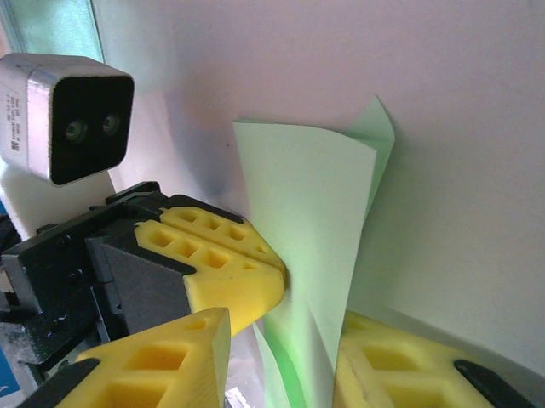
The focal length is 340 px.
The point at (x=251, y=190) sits 14.9 cm from the camera.
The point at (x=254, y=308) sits 13.3 cm from the camera.
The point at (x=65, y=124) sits 12.5 cm from the camera.
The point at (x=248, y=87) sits 12.9 cm from the camera.
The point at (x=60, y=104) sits 12.0 cm from the camera.
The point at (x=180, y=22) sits 17.0 cm from the camera.
